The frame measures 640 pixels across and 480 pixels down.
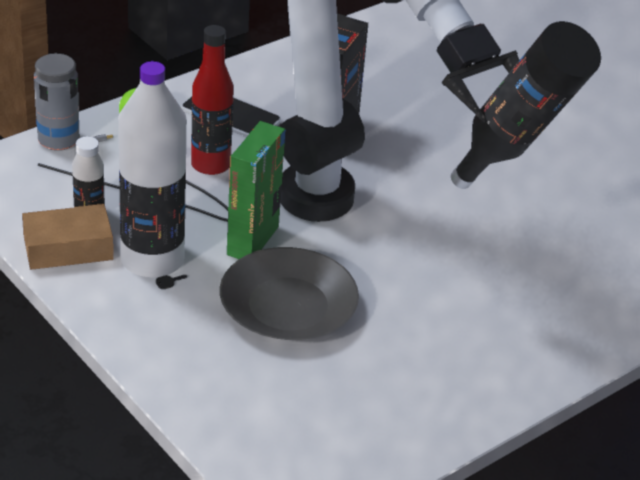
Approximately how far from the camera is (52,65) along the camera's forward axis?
7.531 ft

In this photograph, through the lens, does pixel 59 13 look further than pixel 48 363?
Yes

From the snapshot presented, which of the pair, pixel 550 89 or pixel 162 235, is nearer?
pixel 550 89

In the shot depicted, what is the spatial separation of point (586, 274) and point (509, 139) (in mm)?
394

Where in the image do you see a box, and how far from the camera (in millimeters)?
(67, 236), 2151 millimeters

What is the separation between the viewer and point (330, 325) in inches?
82.25

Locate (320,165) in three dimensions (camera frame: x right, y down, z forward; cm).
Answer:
(0.1, -10.4, 221.1)

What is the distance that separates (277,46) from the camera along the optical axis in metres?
2.625

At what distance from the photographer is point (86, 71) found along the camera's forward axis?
3.997m

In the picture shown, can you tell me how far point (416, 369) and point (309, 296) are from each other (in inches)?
7.44

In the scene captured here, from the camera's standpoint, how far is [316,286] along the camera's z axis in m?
2.165

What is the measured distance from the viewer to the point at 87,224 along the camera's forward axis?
2.173 metres

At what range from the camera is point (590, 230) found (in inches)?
90.78

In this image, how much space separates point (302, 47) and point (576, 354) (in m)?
0.550

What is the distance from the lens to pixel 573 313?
85.19 inches

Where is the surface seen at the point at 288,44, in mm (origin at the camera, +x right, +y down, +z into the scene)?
(-52, -324, 2632)

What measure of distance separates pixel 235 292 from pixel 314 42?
1.156 ft

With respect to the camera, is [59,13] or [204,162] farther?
[59,13]
